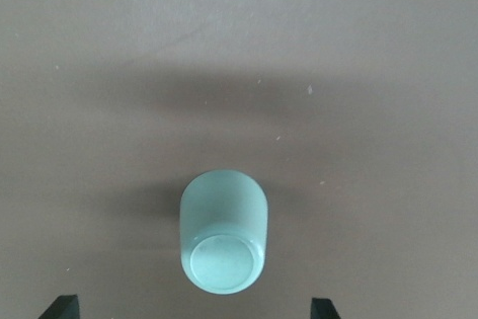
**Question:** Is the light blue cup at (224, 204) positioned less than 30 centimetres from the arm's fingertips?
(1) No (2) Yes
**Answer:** (2) Yes

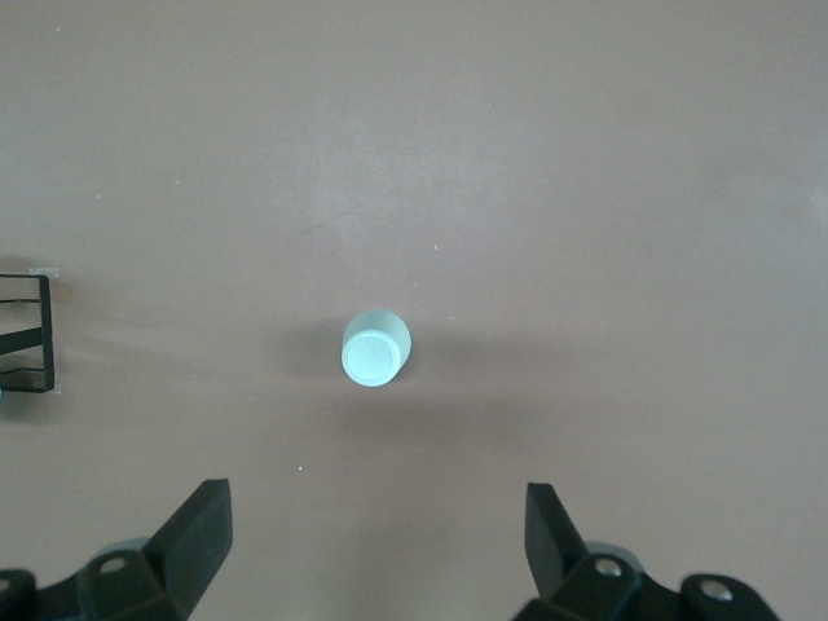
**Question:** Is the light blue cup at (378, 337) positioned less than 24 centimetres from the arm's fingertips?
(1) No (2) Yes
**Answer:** (1) No

